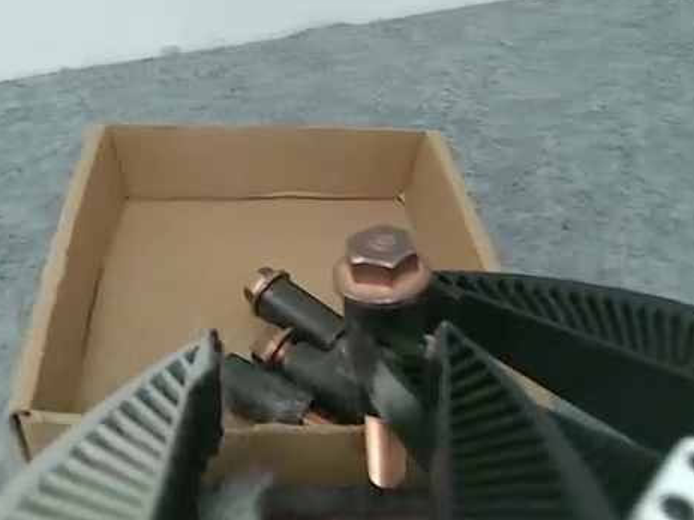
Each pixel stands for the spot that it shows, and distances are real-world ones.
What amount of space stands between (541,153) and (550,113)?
54mm

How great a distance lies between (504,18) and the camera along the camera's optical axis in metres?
0.605

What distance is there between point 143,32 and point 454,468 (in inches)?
19.97

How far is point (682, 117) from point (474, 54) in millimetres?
158

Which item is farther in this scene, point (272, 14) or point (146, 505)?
point (272, 14)

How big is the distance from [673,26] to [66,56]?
515 millimetres

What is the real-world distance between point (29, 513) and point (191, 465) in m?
0.026

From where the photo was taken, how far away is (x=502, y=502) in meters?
0.080

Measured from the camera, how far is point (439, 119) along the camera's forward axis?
0.475 metres

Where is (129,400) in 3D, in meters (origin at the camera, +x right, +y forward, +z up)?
(-0.034, 0.103, -0.022)

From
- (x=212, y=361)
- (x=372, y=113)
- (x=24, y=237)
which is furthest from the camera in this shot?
(x=372, y=113)

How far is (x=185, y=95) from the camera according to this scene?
48.1cm

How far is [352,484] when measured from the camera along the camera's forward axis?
0.764 feet

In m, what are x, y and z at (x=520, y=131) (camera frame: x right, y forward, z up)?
(0.118, 0.470, 0.088)

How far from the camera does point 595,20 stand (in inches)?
24.20

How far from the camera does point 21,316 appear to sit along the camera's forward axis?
30.3 centimetres

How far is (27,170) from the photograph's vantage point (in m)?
0.392

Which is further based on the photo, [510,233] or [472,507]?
[510,233]

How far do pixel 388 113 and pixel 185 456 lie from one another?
40.3 centimetres

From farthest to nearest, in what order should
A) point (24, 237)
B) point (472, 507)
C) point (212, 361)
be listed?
point (24, 237) → point (212, 361) → point (472, 507)

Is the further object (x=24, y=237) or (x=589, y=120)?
(x=589, y=120)

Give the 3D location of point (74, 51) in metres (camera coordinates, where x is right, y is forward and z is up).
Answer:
(-0.207, 0.501, 0.158)

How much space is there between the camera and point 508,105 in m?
0.494
